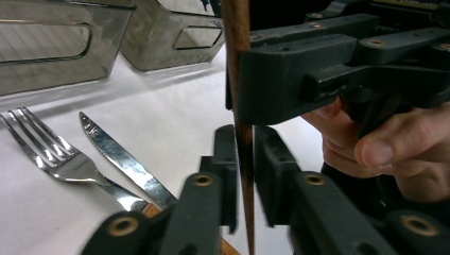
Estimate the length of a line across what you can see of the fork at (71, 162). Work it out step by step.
Physical span ≈ 2.2 cm
Opposite edges: (58, 179), (80, 151)
Apparent span = √((80 - 58)² + (179 - 151)²) = 36 px
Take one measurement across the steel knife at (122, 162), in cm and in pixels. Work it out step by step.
Physical span ≈ 1.4 cm
Opposite edges: (117, 168), (130, 155)
Apparent span = √((130 - 117)² + (168 - 155)²) = 18 px
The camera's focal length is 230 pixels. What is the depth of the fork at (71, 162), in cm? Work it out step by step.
Depth = focal length × physical span / apparent span = 230 × 2.2 / 36 = 14.1 cm
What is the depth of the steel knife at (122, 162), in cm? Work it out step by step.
Depth = focal length × physical span / apparent span = 230 × 1.4 / 18 = 17.9 cm
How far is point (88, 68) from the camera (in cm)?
19.1
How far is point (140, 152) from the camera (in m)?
0.193
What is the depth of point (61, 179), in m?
0.146
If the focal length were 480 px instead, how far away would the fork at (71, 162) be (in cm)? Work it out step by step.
Depth = focal length × physical span / apparent span = 480 × 2.2 / 36 = 29.3 cm
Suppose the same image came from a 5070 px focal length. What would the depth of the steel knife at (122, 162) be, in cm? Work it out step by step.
Depth = focal length × physical span / apparent span = 5070 × 1.4 / 18 = 394.3 cm
